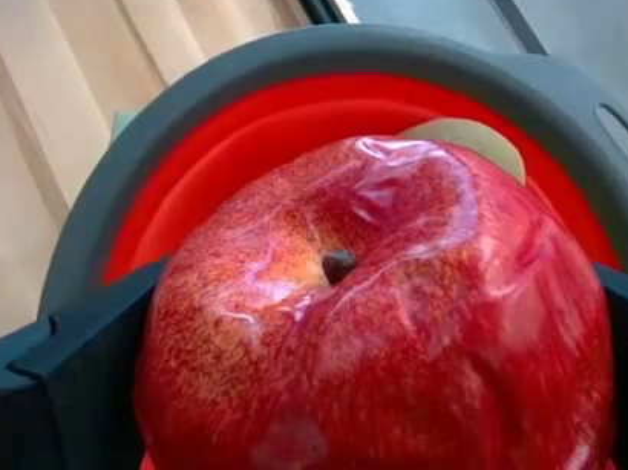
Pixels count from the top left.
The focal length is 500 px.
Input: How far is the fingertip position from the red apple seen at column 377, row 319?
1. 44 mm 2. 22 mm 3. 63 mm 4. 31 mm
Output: 1. 44 mm
